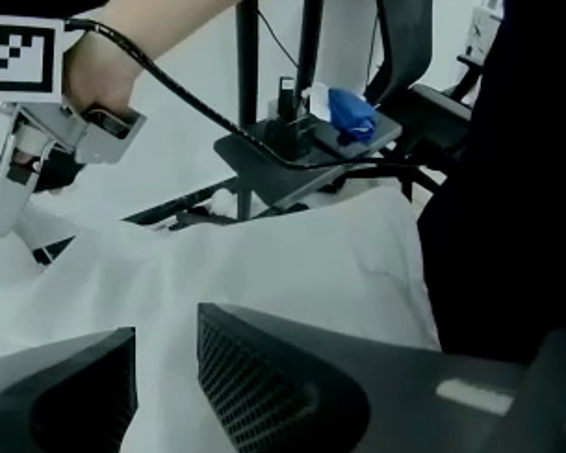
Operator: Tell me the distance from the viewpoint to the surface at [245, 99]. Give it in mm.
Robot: Approximately 634 mm
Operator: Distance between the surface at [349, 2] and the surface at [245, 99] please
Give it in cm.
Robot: Approximately 75.0 cm
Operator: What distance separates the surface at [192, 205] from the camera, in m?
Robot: Approximately 1.160 m
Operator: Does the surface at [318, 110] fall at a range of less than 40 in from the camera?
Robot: Yes
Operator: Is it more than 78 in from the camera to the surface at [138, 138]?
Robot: No
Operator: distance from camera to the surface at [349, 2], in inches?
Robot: Approximately 37.7 in
